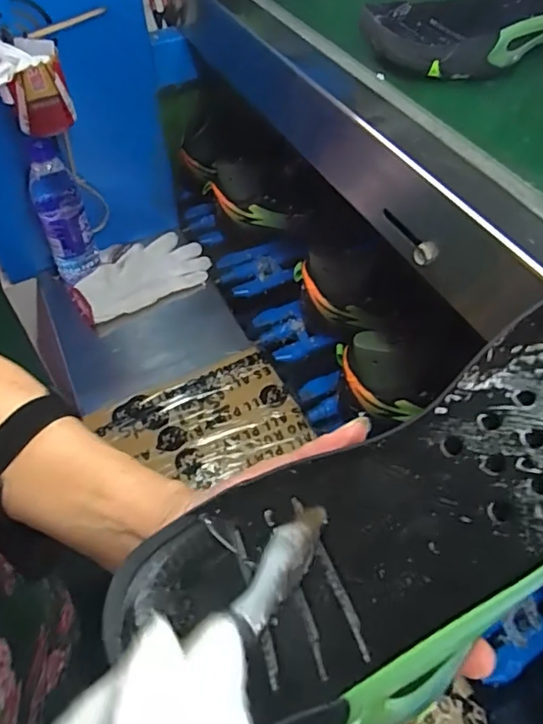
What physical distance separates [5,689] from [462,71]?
21.70 inches

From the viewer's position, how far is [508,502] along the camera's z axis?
0.225m

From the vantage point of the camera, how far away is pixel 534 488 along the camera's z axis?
22.2cm

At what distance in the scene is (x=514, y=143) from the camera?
387 mm

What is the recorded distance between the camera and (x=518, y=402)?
0.239 metres

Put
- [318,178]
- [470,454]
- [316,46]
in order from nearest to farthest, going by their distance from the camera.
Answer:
[470,454], [316,46], [318,178]

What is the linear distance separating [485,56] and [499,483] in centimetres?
37.1

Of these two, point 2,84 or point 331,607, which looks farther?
point 2,84

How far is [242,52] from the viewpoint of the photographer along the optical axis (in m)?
0.529

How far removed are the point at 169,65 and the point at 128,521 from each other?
0.614m

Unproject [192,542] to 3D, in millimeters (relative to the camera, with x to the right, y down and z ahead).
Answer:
(-38, 83, 276)

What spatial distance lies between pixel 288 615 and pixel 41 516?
0.501 ft

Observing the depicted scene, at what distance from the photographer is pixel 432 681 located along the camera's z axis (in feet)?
0.704

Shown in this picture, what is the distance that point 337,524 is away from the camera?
0.260 meters

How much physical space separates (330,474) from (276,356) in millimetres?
520

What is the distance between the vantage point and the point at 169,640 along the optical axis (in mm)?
203

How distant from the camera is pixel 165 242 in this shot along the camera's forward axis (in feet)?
2.758

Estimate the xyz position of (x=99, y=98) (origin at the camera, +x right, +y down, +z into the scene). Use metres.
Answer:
(-0.240, -0.371, 0.726)

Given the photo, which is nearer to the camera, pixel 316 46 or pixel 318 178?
pixel 316 46

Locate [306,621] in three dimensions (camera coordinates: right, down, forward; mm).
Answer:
(14, 107, 249)

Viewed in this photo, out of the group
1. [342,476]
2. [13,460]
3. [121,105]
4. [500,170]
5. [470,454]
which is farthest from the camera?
[121,105]

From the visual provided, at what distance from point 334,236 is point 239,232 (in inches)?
6.33

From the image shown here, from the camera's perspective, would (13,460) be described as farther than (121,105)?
No
